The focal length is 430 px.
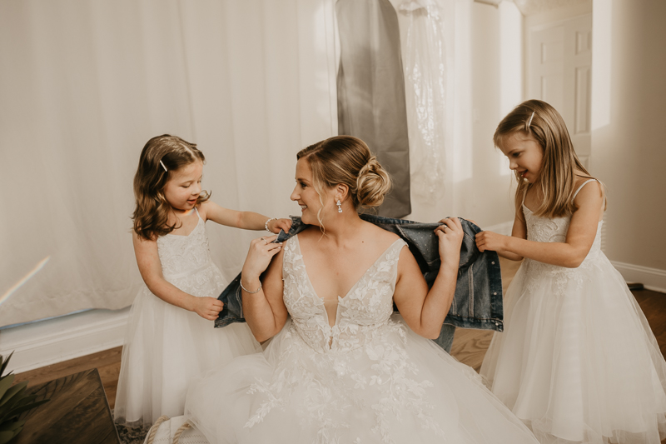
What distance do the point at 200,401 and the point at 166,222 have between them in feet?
2.44

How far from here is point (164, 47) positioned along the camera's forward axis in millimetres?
2635

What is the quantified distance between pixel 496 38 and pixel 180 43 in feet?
12.1

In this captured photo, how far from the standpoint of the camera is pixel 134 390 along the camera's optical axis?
1.76 m

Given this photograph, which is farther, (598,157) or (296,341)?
(598,157)

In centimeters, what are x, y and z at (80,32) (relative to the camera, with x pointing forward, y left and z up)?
(240, 142, 106)

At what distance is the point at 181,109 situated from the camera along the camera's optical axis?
8.89 ft

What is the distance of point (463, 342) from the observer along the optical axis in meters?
2.54

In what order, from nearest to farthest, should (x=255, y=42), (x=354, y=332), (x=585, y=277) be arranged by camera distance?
1. (x=354, y=332)
2. (x=585, y=277)
3. (x=255, y=42)

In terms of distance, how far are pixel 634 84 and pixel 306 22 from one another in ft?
8.39

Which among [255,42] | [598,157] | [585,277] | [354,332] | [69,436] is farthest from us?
[598,157]

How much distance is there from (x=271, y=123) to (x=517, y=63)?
348cm

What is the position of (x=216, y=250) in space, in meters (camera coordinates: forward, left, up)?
(2.91, 0.80, -0.19)

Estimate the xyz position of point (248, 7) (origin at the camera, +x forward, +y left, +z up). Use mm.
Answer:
(2879, 570, 1449)

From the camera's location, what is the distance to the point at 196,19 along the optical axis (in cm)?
271

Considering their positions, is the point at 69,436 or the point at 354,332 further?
the point at 354,332

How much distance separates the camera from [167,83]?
2654 millimetres

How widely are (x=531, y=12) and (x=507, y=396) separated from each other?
466cm

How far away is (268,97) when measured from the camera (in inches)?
118

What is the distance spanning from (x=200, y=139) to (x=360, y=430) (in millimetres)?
2183

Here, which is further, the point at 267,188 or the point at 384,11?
the point at 384,11

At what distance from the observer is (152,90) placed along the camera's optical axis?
8.55 ft

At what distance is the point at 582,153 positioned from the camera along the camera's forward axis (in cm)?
457
